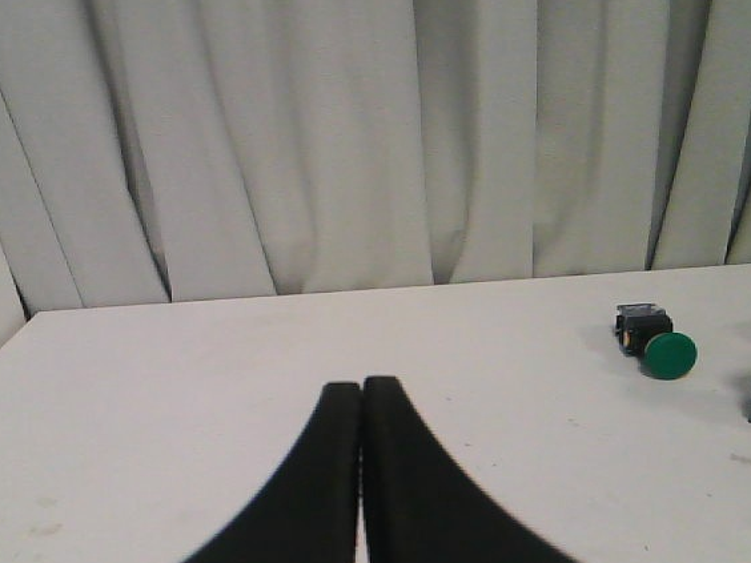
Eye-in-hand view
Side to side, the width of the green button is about 0.037 m.
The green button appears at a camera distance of 0.509 m.
